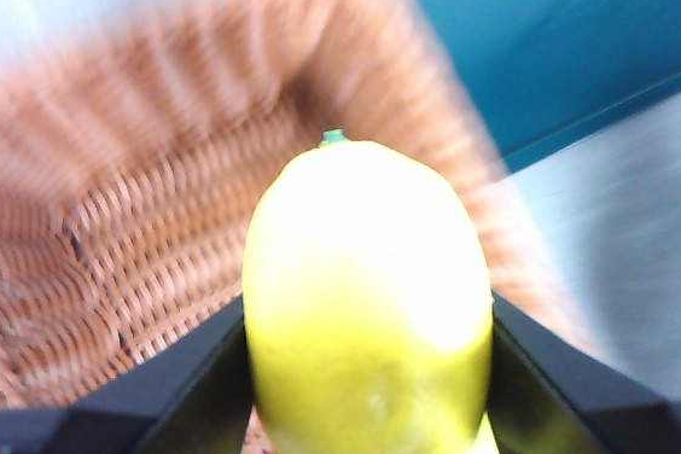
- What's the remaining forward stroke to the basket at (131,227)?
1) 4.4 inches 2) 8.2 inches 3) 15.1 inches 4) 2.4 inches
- 1
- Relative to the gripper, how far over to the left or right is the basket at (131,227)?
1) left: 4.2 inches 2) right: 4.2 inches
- 1
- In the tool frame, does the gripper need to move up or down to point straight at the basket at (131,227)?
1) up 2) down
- 2
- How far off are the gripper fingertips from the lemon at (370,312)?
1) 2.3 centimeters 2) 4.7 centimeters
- 2
